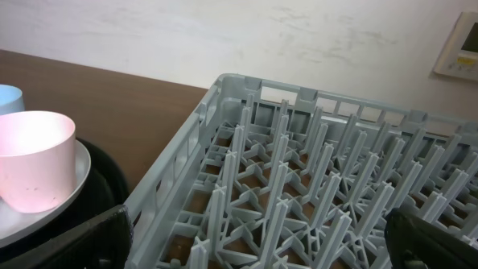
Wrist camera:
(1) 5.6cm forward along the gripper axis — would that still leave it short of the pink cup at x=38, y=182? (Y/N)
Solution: Y
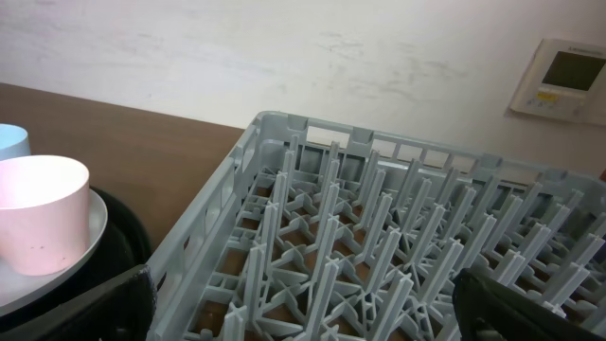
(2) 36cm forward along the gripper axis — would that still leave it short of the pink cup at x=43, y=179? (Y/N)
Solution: N
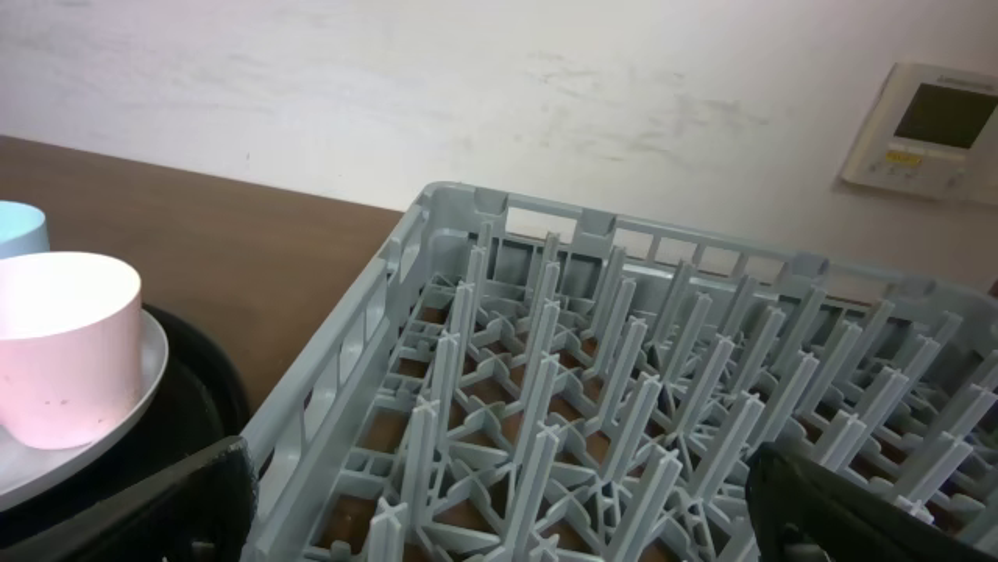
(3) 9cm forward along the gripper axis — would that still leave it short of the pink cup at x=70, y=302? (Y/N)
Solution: Y
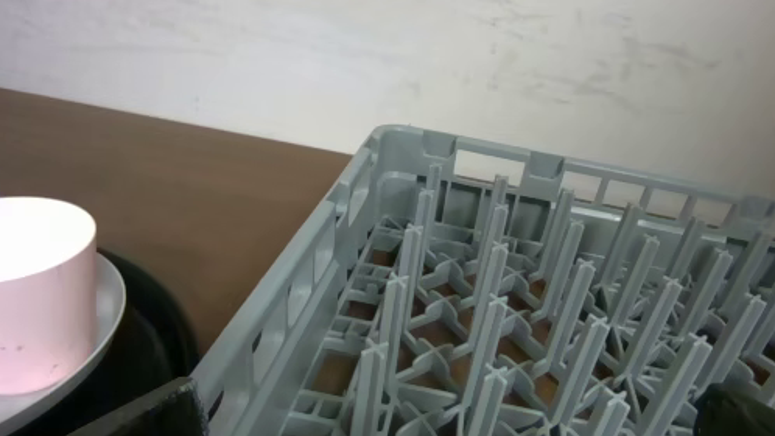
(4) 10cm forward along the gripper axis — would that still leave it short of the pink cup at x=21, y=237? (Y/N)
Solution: Y
